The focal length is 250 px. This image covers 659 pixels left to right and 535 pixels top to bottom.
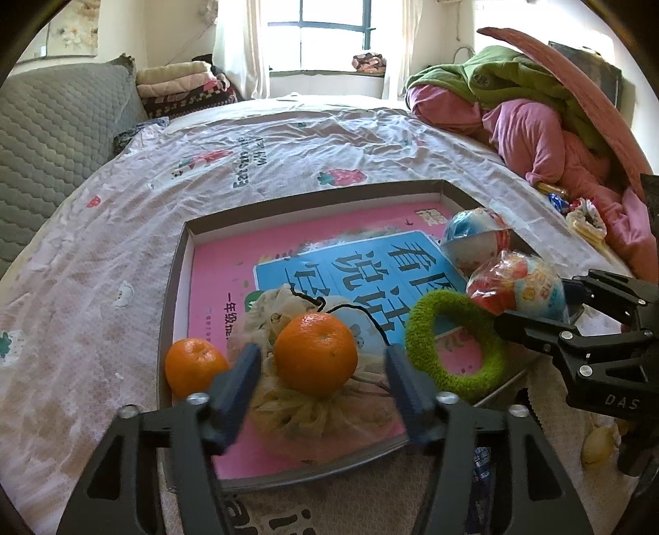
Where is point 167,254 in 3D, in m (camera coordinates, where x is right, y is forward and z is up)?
(-0.160, 0.220, 0.028)

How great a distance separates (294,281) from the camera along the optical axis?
19.8 centimetres

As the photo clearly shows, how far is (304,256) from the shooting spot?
0.219 metres

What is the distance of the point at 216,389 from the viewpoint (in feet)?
0.263

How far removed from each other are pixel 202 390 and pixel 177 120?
1.496 metres

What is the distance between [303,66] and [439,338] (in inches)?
121.91

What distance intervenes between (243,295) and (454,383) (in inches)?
6.21

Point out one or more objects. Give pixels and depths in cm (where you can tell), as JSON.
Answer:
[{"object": "pale printed bedsheet", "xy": [288, 135], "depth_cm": 48.3}, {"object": "grey quilted cushion", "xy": [53, 135]}, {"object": "fuzzy green ring", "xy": [453, 341]}, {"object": "pink book", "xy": [222, 304], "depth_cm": 18.4}, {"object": "shallow grey box", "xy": [176, 288], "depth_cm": 16.9}, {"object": "mesh pouch", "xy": [304, 407]}]

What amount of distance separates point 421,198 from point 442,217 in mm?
36

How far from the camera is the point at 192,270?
0.678 ft

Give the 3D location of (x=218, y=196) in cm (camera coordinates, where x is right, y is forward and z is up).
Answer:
(-14.3, 30.5, 11.5)

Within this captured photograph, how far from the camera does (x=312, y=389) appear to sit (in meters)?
0.109

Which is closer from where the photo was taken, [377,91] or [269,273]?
[269,273]

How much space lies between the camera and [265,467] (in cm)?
10.4

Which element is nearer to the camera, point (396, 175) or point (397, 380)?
point (397, 380)

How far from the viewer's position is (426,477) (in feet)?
0.322

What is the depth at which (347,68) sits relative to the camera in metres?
1.991
